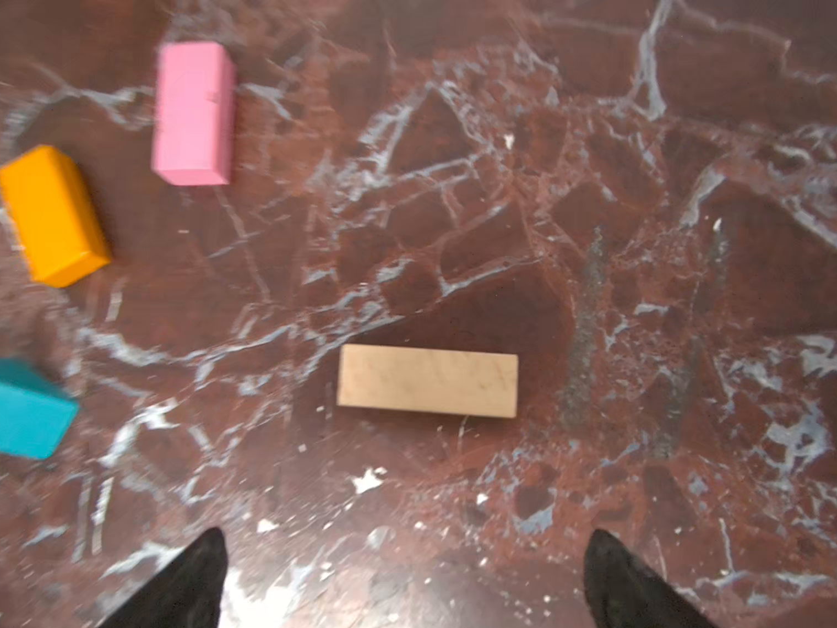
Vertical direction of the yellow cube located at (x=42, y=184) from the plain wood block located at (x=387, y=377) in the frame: up
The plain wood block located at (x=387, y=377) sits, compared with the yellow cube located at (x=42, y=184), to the right in the photo.
